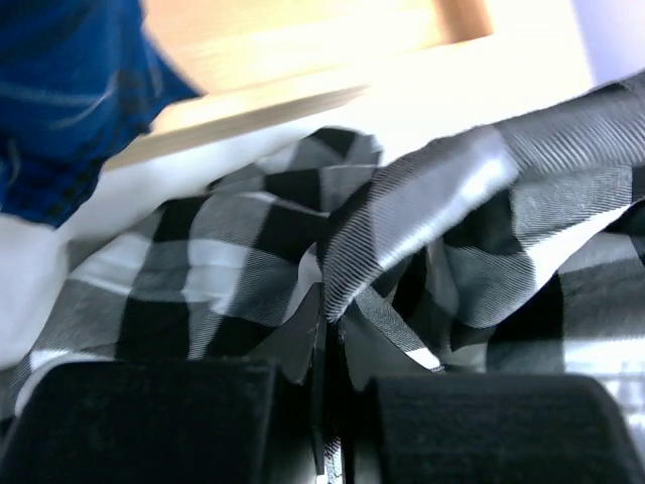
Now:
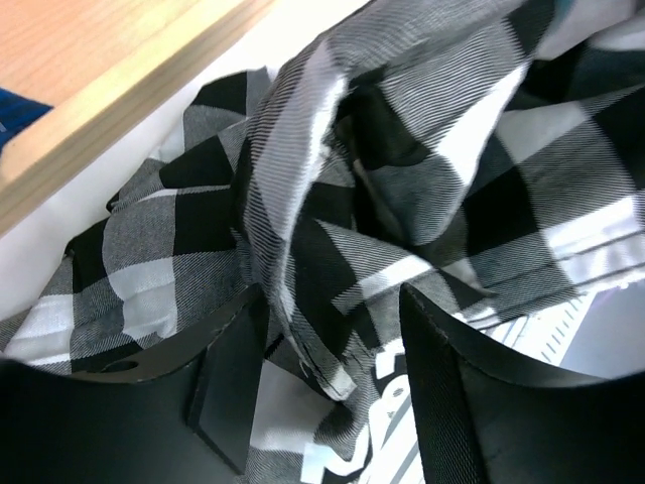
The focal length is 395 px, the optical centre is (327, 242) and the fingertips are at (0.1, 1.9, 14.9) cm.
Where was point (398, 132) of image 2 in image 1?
[504, 226]
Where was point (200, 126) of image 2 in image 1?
[306, 156]
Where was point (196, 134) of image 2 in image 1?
[302, 161]
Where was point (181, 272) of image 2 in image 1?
[252, 264]
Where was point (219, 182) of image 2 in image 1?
[309, 205]
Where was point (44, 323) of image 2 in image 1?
[121, 254]
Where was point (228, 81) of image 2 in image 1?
[340, 133]
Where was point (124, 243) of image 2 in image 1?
[215, 220]
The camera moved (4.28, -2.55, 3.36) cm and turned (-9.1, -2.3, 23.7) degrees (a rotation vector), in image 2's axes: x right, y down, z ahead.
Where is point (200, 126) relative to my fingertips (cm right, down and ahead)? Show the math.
In image 1: (306, 156)
Lens distortion: small
Without the rotation = (306, 156) rotated by (9.1, 2.3, -23.7) degrees = (273, 103)
Shift in x = 273 - 200 = 73 px
Pixels from centre = 273 - 327 = -54 px
Depth = (focal length * move right - pixels from centre * move ahead) / shift = (395 * 4.28 - (-54) * 3.36) / 73 = (1690.6 - (-181.44)) / 73 = 1872.04 / 73 = 25.6 cm
Right of the camera = (x - centre x) * depth / focal length = (200 - 327) * 25.6 / 395 = -8.2 cm
Down from the camera = (y - centre y) * depth / focal length = (126 - 242) * 25.6 / 395 = -7.5 cm
Offset = (right, down, depth) - fingertips = (-8.2, -7.5, 25.6) - (0.1, 1.9, 14.9) = (-8.3, -9.4, 10.7) cm
Would closing now pinch that exact spot? no
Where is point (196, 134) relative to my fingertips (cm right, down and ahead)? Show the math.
In image 1: (302, 161)
Lens distortion: small
Without the rotation = (302, 161) rotated by (9.1, 2.3, -23.7) degrees = (272, 110)
Shift in x = 272 - 196 = 76 px
Pixels from centre = 272 - 327 = -55 px
Depth = (focal length * move right - pixels from centre * move ahead) / shift = (395 * 4.28 - (-55) * 3.36) / 76 = (1690.6 - (-184.8)) / 76 = 1875.4 / 76 = 24.7 cm
Right of the camera = (x - centre x) * depth / focal length = (196 - 327) * 24.7 / 395 = -8.2 cm
Down from the camera = (y - centre y) * depth / focal length = (134 - 242) * 24.7 / 395 = -6.8 cm
Offset = (right, down, depth) - fingertips = (-8.2, -6.8, 24.7) - (0.1, 1.9, 14.9) = (-8.3, -8.7, 9.8) cm
Would closing now pinch that exact spot? no
